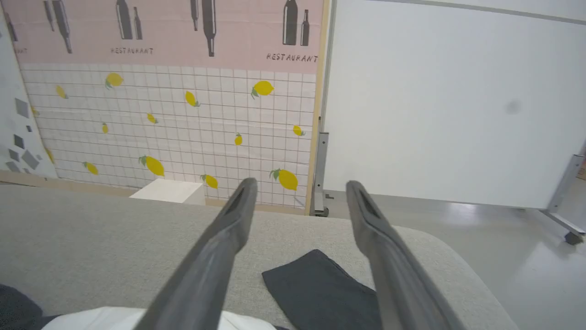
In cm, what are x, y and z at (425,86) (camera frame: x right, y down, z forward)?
(56.2, -32.0, 93.0)

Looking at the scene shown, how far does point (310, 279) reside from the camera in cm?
29.0

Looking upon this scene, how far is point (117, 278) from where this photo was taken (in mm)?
275

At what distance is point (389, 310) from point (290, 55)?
0.820 m

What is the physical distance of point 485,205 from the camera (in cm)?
108.9

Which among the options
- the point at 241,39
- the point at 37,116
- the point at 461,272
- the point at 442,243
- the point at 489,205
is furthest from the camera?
the point at 489,205

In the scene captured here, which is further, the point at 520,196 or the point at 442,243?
the point at 520,196

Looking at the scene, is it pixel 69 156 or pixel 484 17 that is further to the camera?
pixel 69 156

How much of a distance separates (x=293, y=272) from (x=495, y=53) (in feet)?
3.728

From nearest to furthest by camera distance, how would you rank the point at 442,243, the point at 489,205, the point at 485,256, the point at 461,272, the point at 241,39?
the point at 461,272 → the point at 442,243 → the point at 241,39 → the point at 485,256 → the point at 489,205

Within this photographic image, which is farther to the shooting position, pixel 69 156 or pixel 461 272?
pixel 69 156

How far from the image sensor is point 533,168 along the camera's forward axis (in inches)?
38.95

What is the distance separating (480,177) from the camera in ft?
3.403

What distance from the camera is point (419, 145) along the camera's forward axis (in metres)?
1.022

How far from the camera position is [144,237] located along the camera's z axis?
350 mm

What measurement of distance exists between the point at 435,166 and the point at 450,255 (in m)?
0.798

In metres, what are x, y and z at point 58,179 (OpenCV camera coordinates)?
(-1.193, 0.084, 1.113)

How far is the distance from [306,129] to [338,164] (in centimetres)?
33.1

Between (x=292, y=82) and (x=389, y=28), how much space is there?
455 millimetres

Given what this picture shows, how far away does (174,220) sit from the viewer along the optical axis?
402mm

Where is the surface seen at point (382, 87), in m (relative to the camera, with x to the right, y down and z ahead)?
(0.386, -0.320, 0.954)

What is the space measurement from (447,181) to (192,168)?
1.189 m

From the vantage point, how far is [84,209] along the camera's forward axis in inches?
16.32
